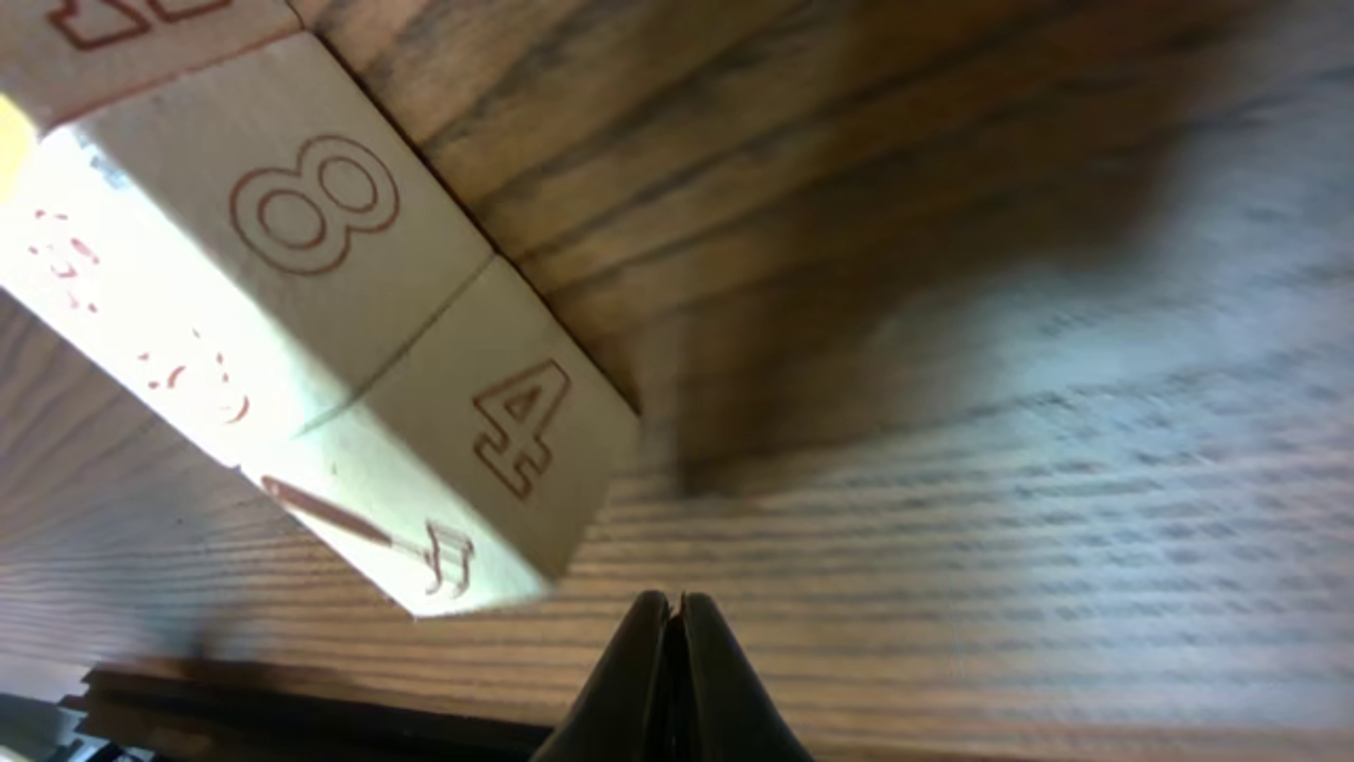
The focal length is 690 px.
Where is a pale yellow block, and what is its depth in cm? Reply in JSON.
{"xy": [481, 441], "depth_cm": 7.6}
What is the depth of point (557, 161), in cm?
7.5
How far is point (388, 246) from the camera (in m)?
0.074
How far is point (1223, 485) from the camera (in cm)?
7.5
